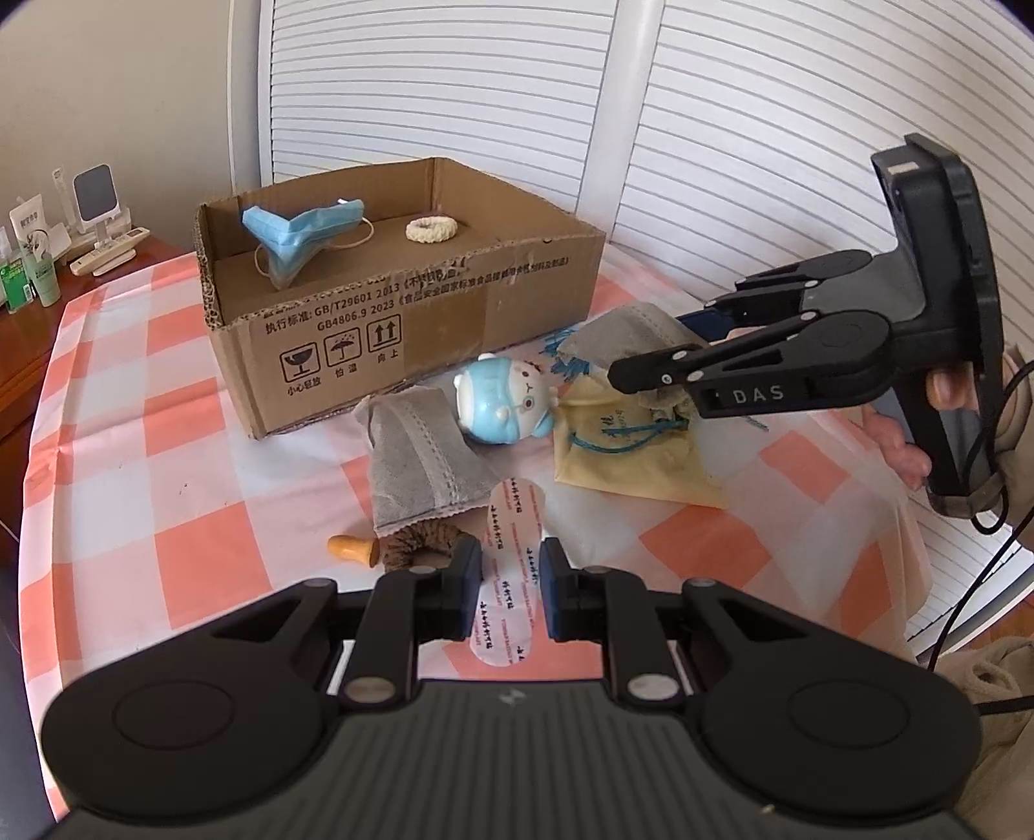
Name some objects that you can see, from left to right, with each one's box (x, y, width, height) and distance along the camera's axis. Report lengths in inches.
- brown cardboard box: [195, 158, 409, 280], 9.9 in
- blue face mask: [242, 200, 131, 90], 12.1 in
- blue and white toy: [454, 353, 103, 91], 9.3 in
- beige drawstring pouch: [553, 375, 174, 134], 9.8 in

